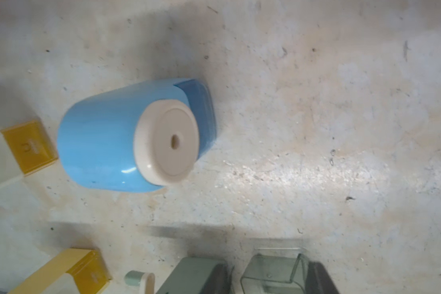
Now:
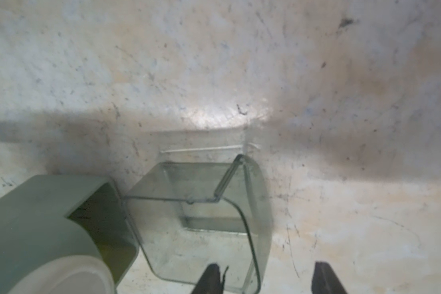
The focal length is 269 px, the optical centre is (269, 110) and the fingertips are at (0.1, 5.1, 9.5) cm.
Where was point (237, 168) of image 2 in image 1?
[298, 262]
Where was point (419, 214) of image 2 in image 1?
[402, 292]
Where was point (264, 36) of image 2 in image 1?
[311, 200]
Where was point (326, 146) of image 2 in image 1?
[345, 251]
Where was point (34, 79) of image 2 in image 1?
[192, 209]
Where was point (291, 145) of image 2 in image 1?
[326, 250]
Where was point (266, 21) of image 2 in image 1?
[312, 194]
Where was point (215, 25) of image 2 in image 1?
[287, 194]
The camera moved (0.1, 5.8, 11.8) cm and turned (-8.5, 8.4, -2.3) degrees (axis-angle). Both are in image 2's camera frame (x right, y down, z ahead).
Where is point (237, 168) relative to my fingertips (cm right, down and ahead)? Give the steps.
In image 1: (298, 262)
Lens distortion: small, but non-square pixels can throw off triangulation
Estimated depth ~ 11.3 cm
Right of the camera = (x - centre x) * depth / focal length = (237 - 269) * 11.3 / 269 = -1.3 cm
Down from the camera = (y - centre y) * depth / focal length = (168 - 110) * 11.3 / 269 = 2.4 cm
From the fingertips = (right, down, depth) - fingertips = (-1.3, 2.4, 11.3) - (0.1, 5.1, 9.5) = (-1.4, -2.7, 1.8) cm
Between the fingers? no
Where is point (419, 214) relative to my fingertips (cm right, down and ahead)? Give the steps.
In image 1: (402, 292)
Lens distortion: small
Without the rotation = (402, 292) rotated by (8.5, -8.4, 2.3) degrees = (342, 235)
Parallax in x = 342 - 419 = -77 px
Pixels from centre = 342 - 269 = 73 px
Depth = (focal length * move right - pixels from centre * move ahead) / parallax = (269 * 0.1 - 73 * 11.8) / (-77) = (26.9 - 861.4) / (-77) = -834.5 / (-77) = 10.8 cm
Right of the camera ~ 6.0 cm
Down from the camera ~ 3.9 cm
From the fingertips = (right, down, depth) - fingertips = (6.0, 3.9, 10.8) - (0.1, 5.1, 9.5) = (5.9, -1.2, 1.3) cm
Between the fingers? no
